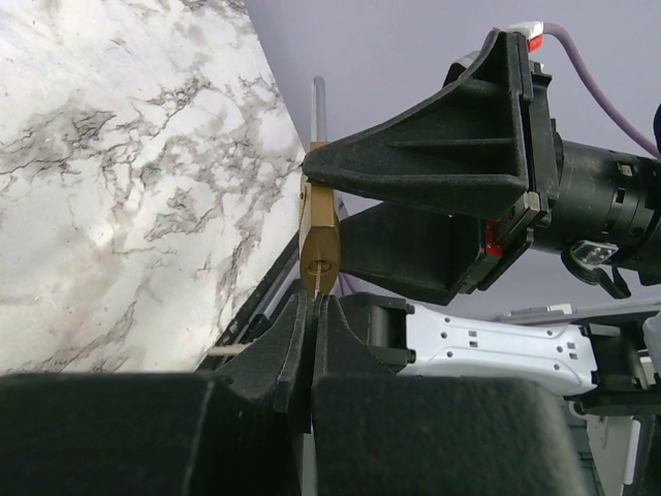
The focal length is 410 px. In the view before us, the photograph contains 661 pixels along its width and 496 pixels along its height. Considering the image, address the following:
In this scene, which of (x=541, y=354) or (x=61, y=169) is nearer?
(x=61, y=169)

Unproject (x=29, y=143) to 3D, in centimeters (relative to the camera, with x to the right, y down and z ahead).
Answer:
(-19.3, -7.0, 25.3)

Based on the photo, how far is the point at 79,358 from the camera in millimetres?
259

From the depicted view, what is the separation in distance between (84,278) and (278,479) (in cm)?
25.5

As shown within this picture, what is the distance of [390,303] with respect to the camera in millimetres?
385

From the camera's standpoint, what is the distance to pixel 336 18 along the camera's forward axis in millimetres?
526

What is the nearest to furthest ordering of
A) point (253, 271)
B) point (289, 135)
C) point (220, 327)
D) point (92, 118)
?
point (92, 118) < point (220, 327) < point (253, 271) < point (289, 135)

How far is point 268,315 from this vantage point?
45.5 centimetres

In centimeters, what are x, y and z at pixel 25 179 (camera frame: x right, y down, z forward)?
(-19.1, -4.6, 24.7)

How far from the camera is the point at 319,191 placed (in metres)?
0.15

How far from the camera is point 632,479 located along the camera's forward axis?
0.51 m

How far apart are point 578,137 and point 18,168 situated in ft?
1.97

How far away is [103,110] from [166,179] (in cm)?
7.1

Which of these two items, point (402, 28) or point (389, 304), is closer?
point (389, 304)

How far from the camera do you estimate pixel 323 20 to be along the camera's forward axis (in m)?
0.53

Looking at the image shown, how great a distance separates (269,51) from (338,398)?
61.6 centimetres

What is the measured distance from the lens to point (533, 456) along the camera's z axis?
30 millimetres
